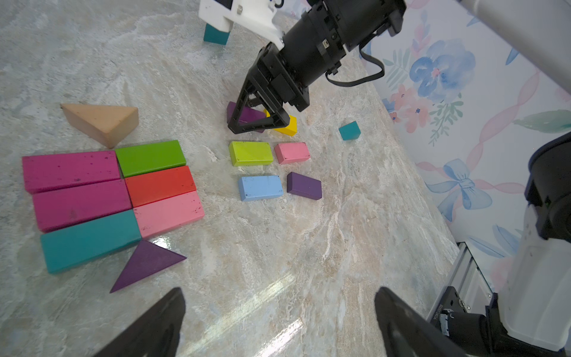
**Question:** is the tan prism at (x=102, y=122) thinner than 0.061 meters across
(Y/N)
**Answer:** Y

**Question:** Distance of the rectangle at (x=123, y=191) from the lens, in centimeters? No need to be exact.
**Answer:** 19 centimeters

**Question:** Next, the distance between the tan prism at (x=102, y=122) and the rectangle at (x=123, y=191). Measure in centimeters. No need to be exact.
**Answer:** 6 centimeters

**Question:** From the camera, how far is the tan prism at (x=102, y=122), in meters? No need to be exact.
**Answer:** 0.19 meters

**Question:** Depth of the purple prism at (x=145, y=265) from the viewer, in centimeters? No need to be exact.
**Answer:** 17 centimeters

